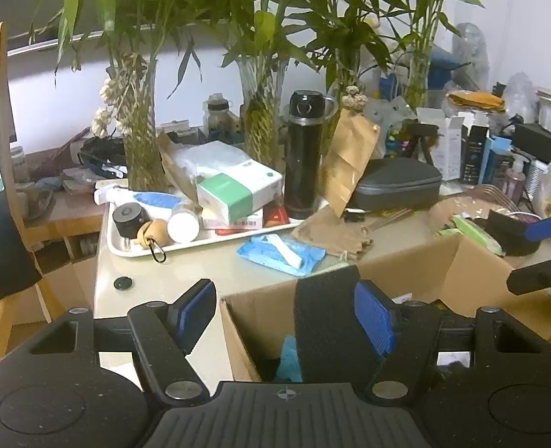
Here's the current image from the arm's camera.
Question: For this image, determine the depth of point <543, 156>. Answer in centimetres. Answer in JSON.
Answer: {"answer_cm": 67.8}

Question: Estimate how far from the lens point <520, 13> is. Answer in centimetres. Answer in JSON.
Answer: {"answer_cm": 100.7}

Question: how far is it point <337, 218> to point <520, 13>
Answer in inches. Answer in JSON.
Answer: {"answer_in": 52.4}

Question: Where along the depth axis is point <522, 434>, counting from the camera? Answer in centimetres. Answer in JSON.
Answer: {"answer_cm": 4.2}

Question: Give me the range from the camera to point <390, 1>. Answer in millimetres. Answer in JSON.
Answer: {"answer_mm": 704}

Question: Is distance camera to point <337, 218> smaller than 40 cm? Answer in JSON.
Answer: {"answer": false}

